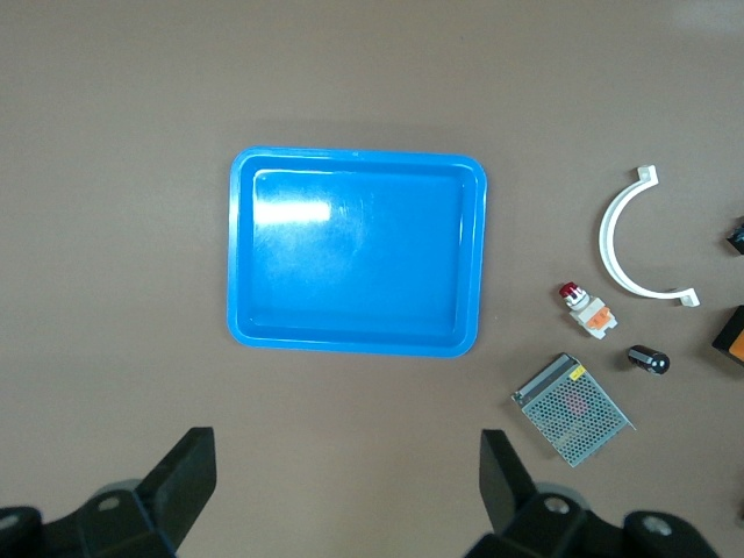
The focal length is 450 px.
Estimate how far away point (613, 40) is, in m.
0.59
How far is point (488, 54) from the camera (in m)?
0.60
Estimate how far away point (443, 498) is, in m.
0.65
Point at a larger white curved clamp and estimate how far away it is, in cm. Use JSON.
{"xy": [646, 173], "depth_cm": 58.8}
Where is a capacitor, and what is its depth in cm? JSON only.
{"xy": [649, 359], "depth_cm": 57.8}
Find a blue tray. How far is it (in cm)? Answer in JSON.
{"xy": [355, 255], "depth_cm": 62.0}
